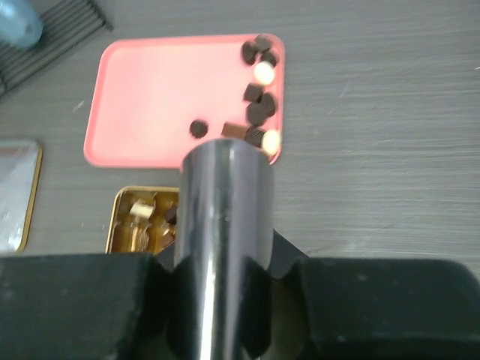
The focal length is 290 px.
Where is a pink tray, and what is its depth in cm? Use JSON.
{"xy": [159, 84], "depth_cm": 47.5}
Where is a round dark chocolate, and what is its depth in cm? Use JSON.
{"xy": [257, 115], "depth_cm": 42.2}
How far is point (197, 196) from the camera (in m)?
0.084
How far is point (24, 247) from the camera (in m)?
0.444
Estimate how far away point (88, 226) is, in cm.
43.9
